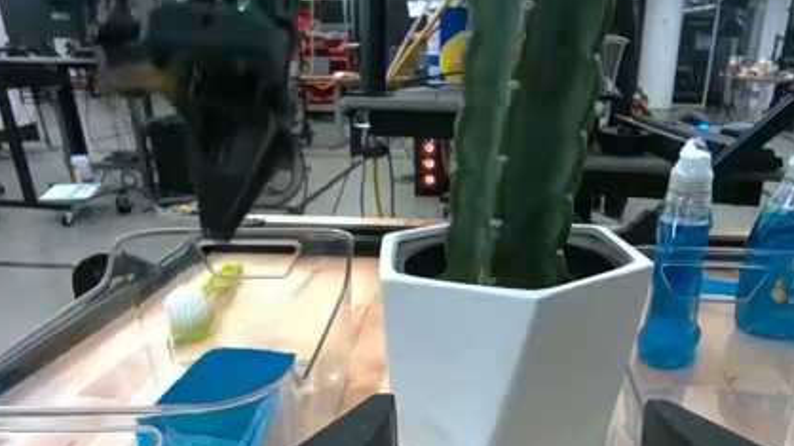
- Zoomed in at the top of this image and scrolling down, which of the blue sponge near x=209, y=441 or the cactus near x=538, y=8 comes into view first?
- The cactus.
- Dragging the mouse pointer from the blue sponge to the cactus in this image, which way would it move, left or right?
- Right.
- Which side of the blue sponge is the inner side, facing the cactus, in the image, left or right?
- Right.
- Treated as a south-up map, would the cactus lie to the south of the blue sponge?
- Yes.
